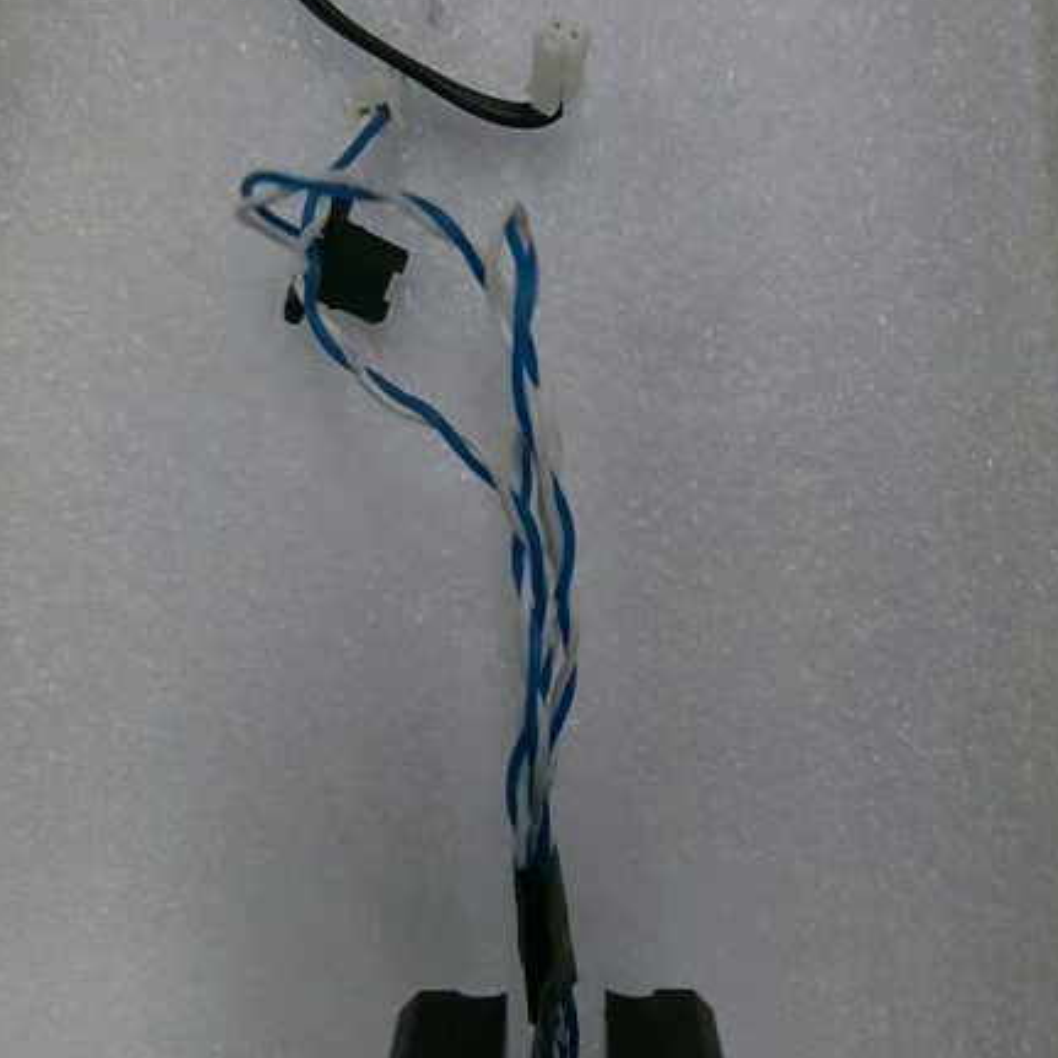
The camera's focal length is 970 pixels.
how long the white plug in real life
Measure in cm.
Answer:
Roughly 1.0 centimetres.
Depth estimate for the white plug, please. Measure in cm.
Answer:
Roughly 10.7 centimetres.
